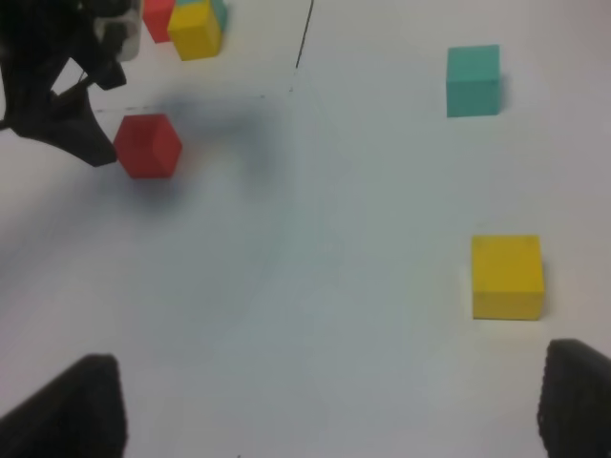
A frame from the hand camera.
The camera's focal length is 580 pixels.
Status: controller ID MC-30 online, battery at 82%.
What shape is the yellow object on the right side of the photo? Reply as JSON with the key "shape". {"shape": "cube"}
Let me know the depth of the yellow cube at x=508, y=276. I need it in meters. ~0.336 m.
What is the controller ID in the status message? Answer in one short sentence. The controller ID is MC-30.
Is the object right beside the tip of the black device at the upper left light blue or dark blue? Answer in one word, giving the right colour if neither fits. Red
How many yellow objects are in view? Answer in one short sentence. There are two yellow objects in view.
